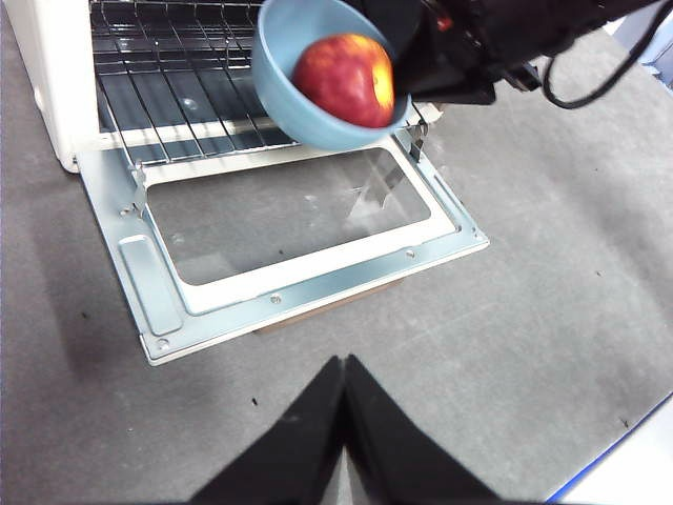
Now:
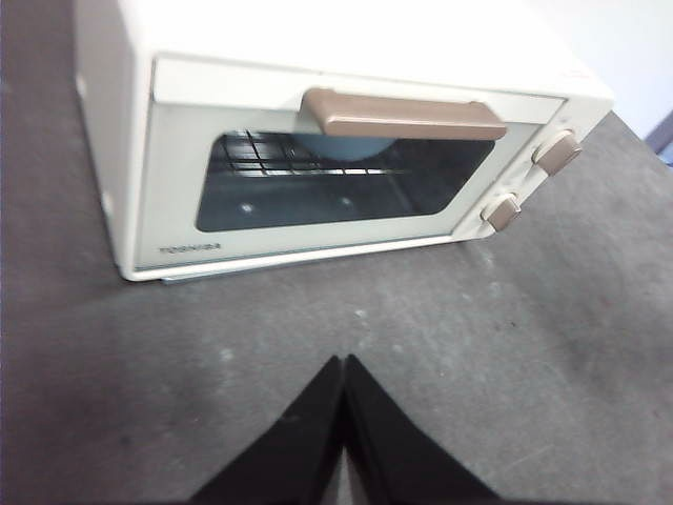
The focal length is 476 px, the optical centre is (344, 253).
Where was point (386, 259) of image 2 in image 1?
hidden
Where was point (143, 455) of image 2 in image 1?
[106, 323]
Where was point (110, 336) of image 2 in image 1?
[63, 225]
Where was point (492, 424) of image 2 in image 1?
[439, 287]
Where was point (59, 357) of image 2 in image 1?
[15, 245]
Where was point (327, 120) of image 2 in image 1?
out of view
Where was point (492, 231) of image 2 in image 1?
[441, 115]
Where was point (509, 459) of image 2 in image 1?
[455, 314]
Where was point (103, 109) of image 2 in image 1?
out of view
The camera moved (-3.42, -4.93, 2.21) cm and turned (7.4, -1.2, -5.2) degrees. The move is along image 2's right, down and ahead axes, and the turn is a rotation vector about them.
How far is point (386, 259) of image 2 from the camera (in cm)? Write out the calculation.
Match in image 1: hidden, so can't triangulate
Depth by eye ~ 47.7 cm
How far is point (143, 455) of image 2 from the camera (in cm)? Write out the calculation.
Match in image 1: (106, 323)
Lens distortion: small
Without the rotation = (106, 323) rotated by (-7.4, 1.2, 5.2) degrees = (104, 364)
Shift in y = 364 - 455 = -91 px
Pixels from centre = 364 - 253 = 111 px
Depth = (focal length * move down - pixels from centre * move ahead) / shift = (476 * (-4.93) - 111 * 2.21) / (-91) = (-2346.68 - 245.31) / (-91) = -2591.99 / (-91) = 28.5 cm
